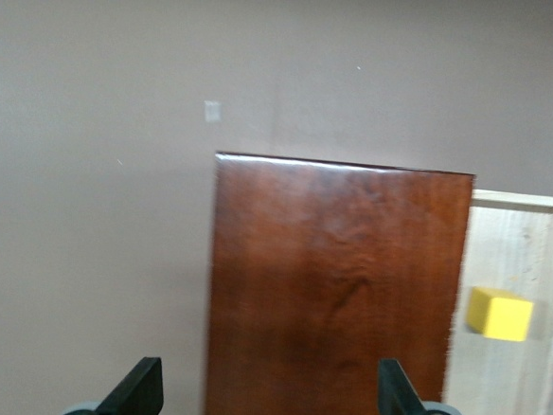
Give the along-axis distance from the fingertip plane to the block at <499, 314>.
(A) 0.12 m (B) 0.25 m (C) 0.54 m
(B) 0.25 m
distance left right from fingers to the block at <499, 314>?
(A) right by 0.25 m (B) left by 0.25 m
(A) right by 0.25 m
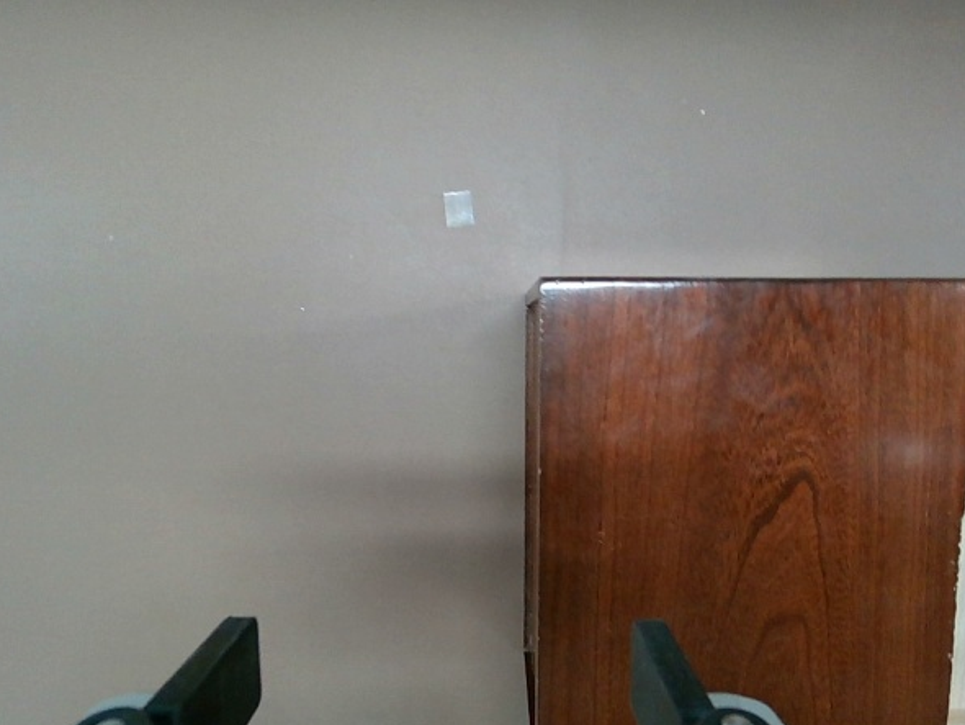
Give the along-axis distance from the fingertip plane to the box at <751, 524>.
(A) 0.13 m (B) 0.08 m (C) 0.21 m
(C) 0.21 m
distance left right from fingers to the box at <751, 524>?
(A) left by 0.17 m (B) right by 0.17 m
(B) right by 0.17 m
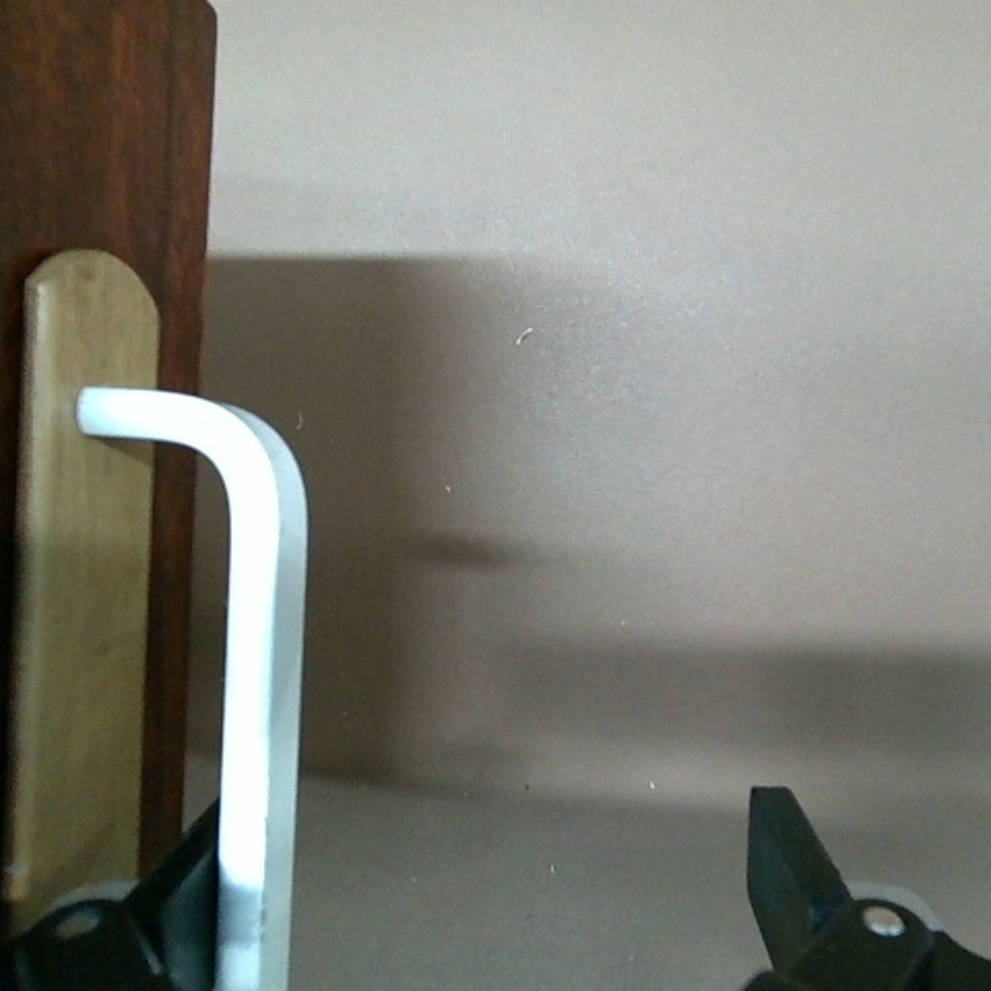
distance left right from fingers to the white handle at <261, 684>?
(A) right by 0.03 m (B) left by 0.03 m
(B) left by 0.03 m
